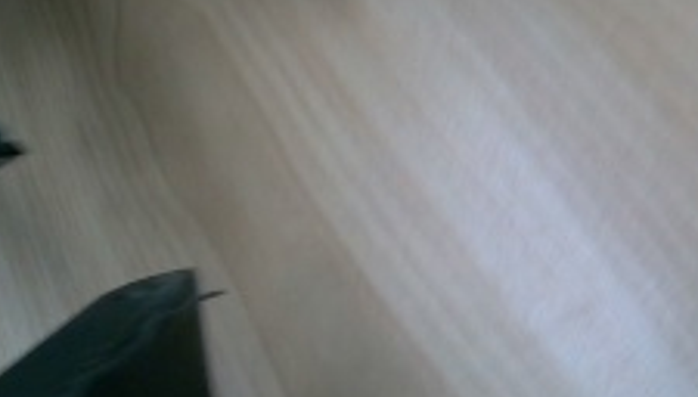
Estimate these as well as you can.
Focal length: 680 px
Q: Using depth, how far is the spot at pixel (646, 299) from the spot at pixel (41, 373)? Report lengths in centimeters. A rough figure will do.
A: Straight line: 9 centimeters.
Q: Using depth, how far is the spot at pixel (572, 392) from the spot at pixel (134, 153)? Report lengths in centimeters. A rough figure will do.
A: Straight line: 10 centimeters.
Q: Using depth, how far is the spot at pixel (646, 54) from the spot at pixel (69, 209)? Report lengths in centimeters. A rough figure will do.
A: Straight line: 12 centimeters.
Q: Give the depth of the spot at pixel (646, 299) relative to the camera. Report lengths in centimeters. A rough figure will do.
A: 11 centimeters or so.
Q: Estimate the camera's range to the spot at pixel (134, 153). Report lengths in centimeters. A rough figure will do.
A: Roughly 15 centimeters.
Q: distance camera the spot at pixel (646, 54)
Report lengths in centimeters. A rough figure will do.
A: 14 centimeters or so.
